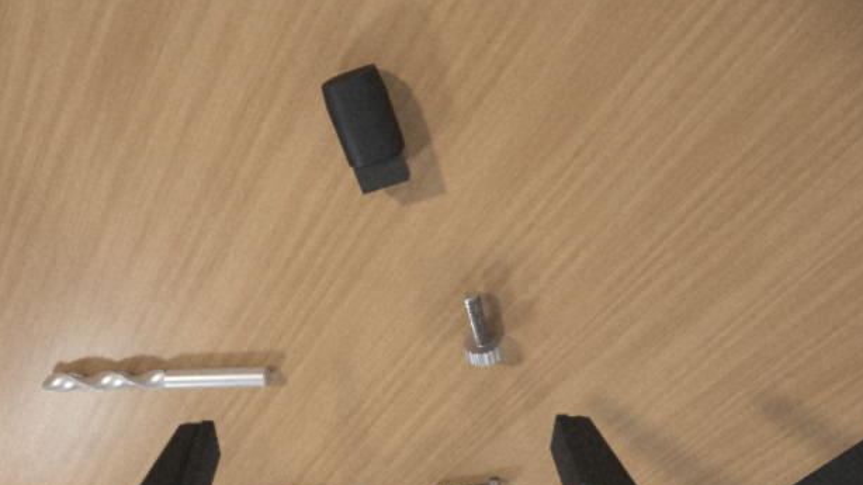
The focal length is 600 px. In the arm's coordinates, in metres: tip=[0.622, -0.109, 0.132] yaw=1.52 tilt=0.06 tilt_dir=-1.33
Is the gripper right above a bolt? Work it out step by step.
Bolt: pixel (481, 339)
Spot straight below the gripper: (402, 197)
Offset right in the picture ~ 0.031 m
Offset up in the picture ~ -0.053 m
Picture right, in the arm's axes = (cos(yaw), sin(yaw)) = (cos(1.52), sin(1.52)) = (0.051, 0.999)
Picture up, in the arm's axes = (-sin(yaw), cos(yaw)) = (-0.999, 0.051)
Move = offset right * picture right + offset up * picture up = 0.031 * (0.051, 0.999) + (-0.053) * (-0.999, 0.051) = (0.055, 0.028) m
Goal = tip + move = (0.622, -0.109) + (0.055, 0.028) = (0.677, -0.081) m
Distance to move = sqrt(0.055**2 + 0.028**2) = 0.062 m
Lined up (within 0.02 m)? 0.062 >= 0.02, so no
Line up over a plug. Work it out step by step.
Plug: pixel (367, 128)
Spot straight below the gripper: (402, 197)
Offset right in the picture ~ -0.009 m
Offset up in the picture ~ 0.028 m
Picture right, in the arm's axes = (cos(yaw), sin(yaw)) = (cos(1.52), sin(1.52)) = (0.051, 0.999)
Picture up, in the arm's axes = (-sin(yaw), cos(yaw)) = (-0.999, 0.051)
Move = offset right * picture right + offset up * picture up = -0.009 * (0.051, 0.999) + 0.028 * (-0.999, 0.051) = (-0.028, -0.008) m
Goal = tip + move = (0.622, -0.109) + (-0.028, -0.008) = (0.594, -0.117) m
Distance to move = sqrt((-0.028)**2 + (-0.008)**2) = 0.029 m
Lined up to begin with (within 0.02 m)? 0.029 >= 0.02, so no
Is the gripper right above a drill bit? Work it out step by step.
Drill bit: pixel (163, 378)
Spot straight below the gripper: (402, 197)
Offset right in the picture ~ -0.096 m
Offset up in the picture ~ -0.078 m
Picture right, in the arm's axes = (cos(yaw), sin(yaw)) = (cos(1.52), sin(1.52)) = (0.051, 0.999)
Picture up, in the arm's axes = (-sin(yaw), cos(yaw)) = (-0.999, 0.051)
Move = offset right * picture right + offset up * picture up = -0.096 * (0.051, 0.999) + (-0.078) * (-0.999, 0.051) = (0.073, -0.100) m
Goal = tip + move = (0.622, -0.109) + (0.073, -0.100) = (0.695, -0.209) m
Distance to move = sqrt(0.073**2 + (-0.100)**2) = 0.124 m
Lined up (within 0.02 m)? 0.124 >= 0.02, so no
